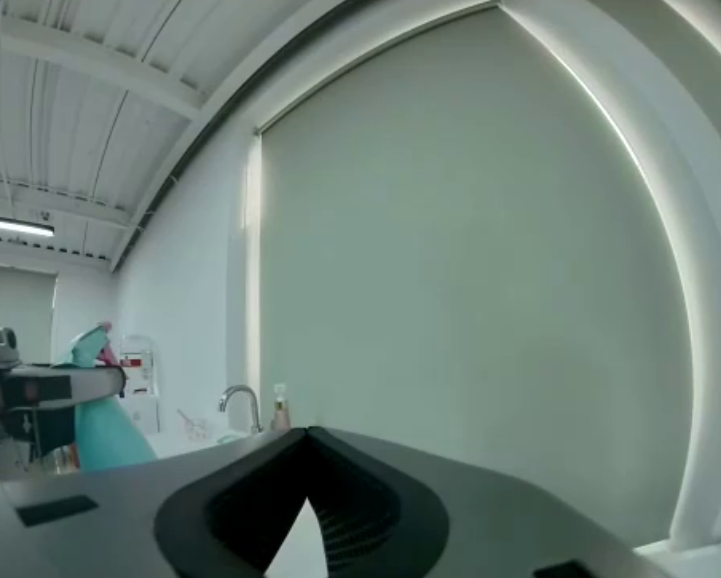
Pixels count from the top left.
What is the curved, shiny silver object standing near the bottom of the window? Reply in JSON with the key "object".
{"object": "faucet"}

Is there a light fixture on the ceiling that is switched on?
Yes, a light on the ceiling at the left is lit.

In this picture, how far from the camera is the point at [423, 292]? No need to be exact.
Looks like 75 cm.

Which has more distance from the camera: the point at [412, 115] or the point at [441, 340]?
The farther one is the point at [412, 115].

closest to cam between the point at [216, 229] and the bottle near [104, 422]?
The bottle near [104, 422], I think.

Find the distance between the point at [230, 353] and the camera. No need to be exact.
Maybe 92 cm.

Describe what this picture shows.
A wide-angle view past dark gripper fingers shows a white room with a large window covered by a pale grey-green blind, a sink area below it, and a teal object beside part of a machine at the left.

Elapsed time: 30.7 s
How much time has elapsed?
The elapsed time is 30.7 seconds.

